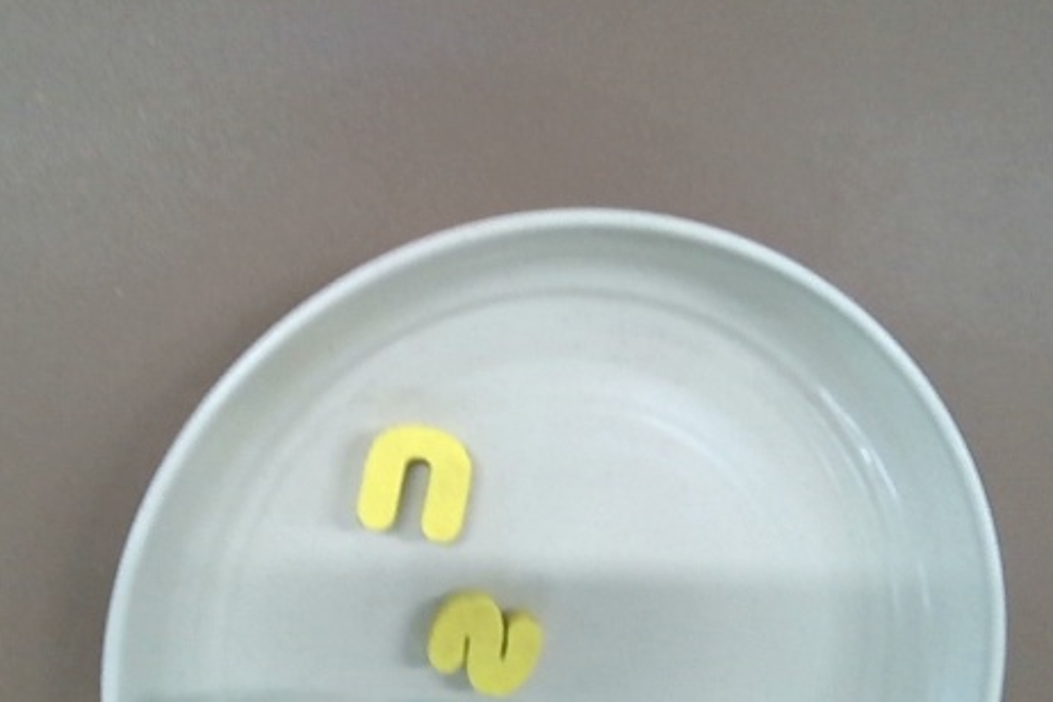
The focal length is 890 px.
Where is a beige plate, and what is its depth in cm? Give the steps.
Location: (771, 475)
Edge pixels: (106, 660), (995, 534)
Apparent size = √((995 − 106)² + (660 − 534)²) = 898 px
True size ≈ 19.2 cm
Distance = focal length × true size ÷ apparent size = 890 × 19.2 ÷ 898 = 19.0 cm
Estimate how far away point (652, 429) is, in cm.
20.4
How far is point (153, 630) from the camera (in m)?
0.176
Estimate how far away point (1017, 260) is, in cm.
22.3
